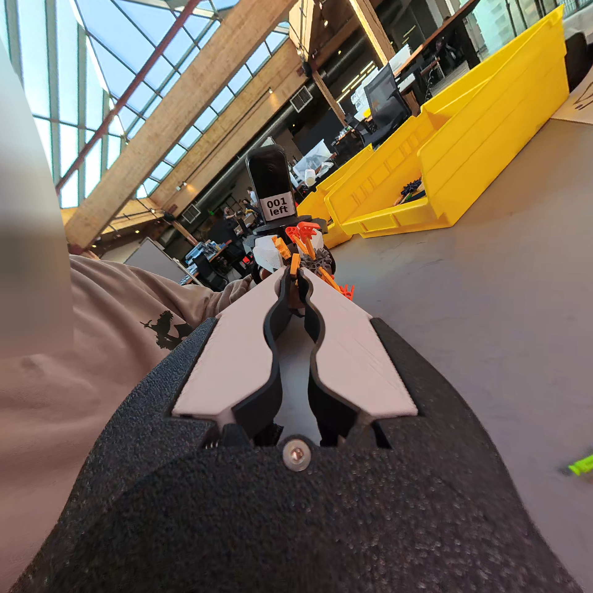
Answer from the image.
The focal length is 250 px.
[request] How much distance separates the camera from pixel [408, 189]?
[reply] about 46.1 centimetres
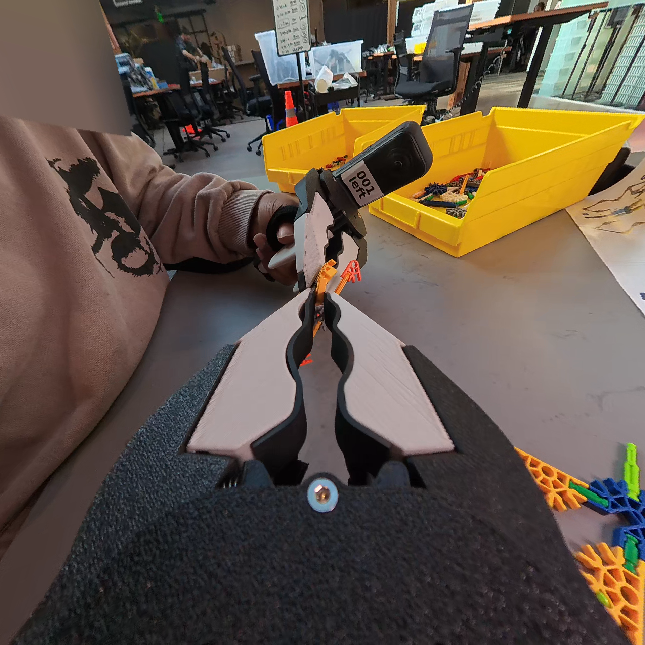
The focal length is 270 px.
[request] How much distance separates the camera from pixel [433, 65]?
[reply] about 282.2 centimetres
